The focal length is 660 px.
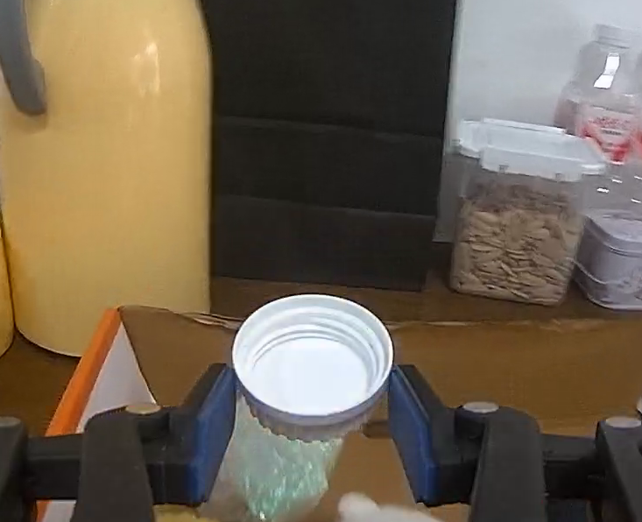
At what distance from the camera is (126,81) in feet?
1.108

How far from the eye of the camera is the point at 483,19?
0.550 m

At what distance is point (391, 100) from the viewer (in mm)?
468

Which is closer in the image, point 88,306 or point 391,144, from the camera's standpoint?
point 88,306

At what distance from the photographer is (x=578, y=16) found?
54.3cm

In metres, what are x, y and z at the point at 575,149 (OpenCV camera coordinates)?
(0.202, -0.086, 0.485)

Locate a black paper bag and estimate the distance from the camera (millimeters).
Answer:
(330, 72), 465 millimeters

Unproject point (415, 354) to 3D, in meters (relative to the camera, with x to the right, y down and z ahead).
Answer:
(0.049, 0.049, 0.337)

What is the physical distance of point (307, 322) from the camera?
15.7 centimetres

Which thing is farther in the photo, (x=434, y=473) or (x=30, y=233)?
(x=30, y=233)

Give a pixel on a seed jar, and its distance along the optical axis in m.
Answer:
(516, 222), 0.484 m

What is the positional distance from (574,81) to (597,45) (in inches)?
1.68

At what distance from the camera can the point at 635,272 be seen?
49.6cm

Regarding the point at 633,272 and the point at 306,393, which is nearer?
the point at 306,393

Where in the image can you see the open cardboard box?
(405,332)

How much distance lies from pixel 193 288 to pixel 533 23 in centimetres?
38.4

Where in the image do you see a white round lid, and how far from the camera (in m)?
(314, 368), 0.151 m

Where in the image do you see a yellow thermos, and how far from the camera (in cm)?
[105, 127], 34.1 cm

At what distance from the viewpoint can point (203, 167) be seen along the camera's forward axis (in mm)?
409

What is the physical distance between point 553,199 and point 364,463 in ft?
0.851

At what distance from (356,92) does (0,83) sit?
0.821 feet

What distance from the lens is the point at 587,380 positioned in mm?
352
